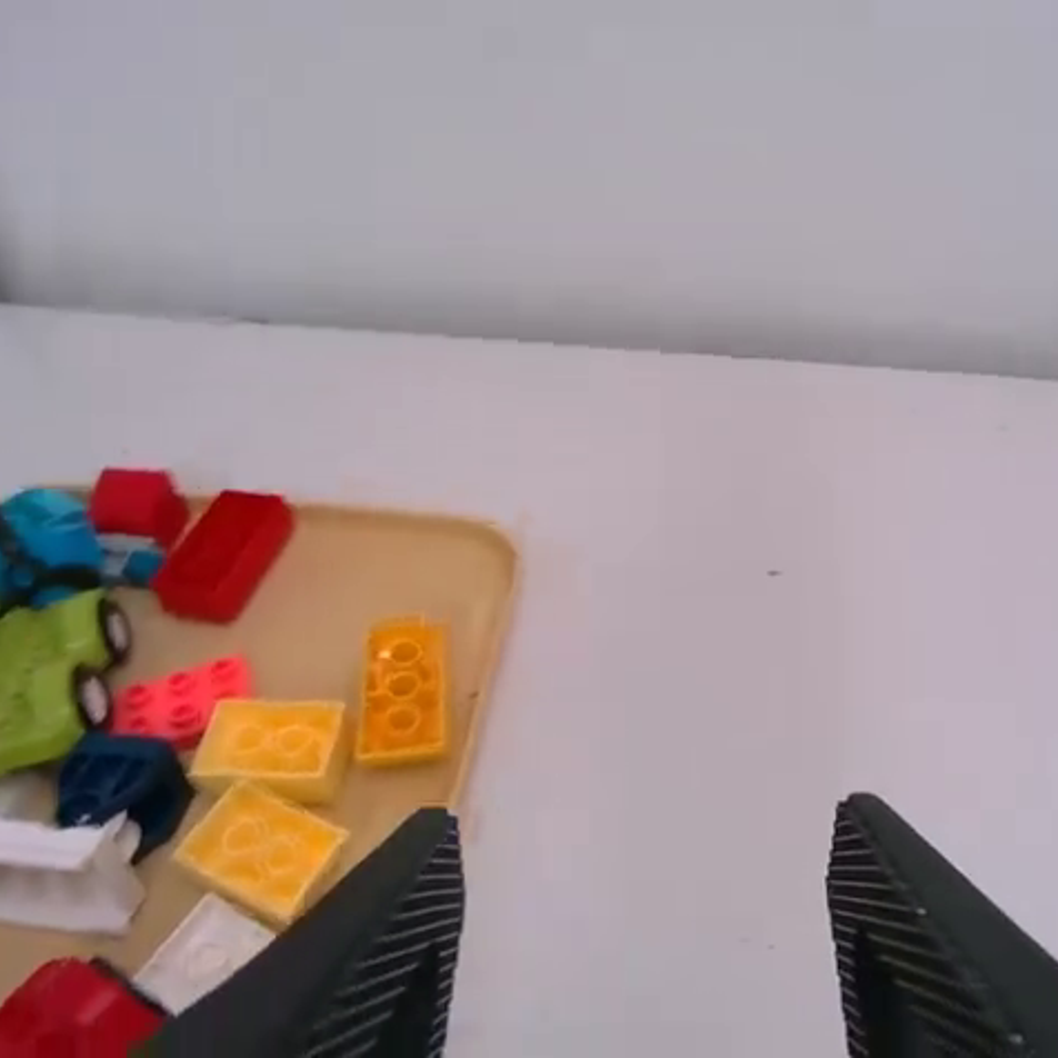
**If this photo were cropped to just its left half, would most of the red block at pixel 221,559 survive the crop?**
Yes.

**To tow the black wheel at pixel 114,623 further from the centre of the photo, which side of it should the rope be tied to, left or right?**
Left.

